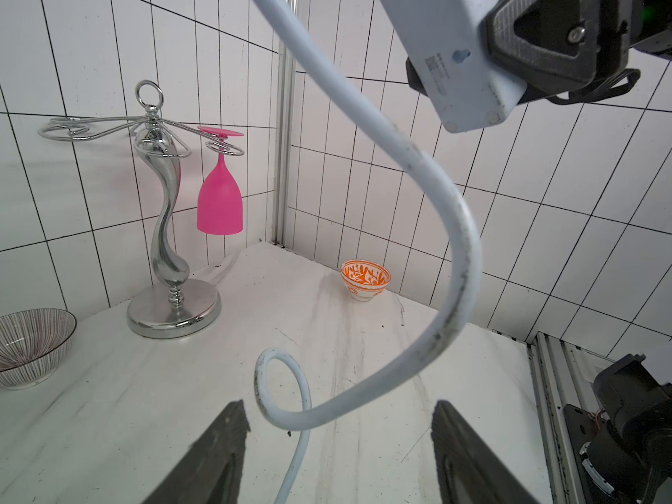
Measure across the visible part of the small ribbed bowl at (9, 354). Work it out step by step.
Actual size: about 9.9 cm
Edges: (1, 316), (22, 388)
Apparent size = sqrt((22 - 1)^2 + (388 - 316)^2) = 75 px
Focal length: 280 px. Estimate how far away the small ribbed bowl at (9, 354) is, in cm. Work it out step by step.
Depth = focal length * actual size / apparent size = 280 * 9.9 / 75 = 37.0 cm
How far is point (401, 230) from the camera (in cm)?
70.4
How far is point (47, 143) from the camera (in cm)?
38.0
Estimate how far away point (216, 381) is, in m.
0.396
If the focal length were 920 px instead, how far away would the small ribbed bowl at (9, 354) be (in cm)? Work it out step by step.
Depth = focal length * actual size / apparent size = 920 * 9.9 / 75 = 121.4 cm
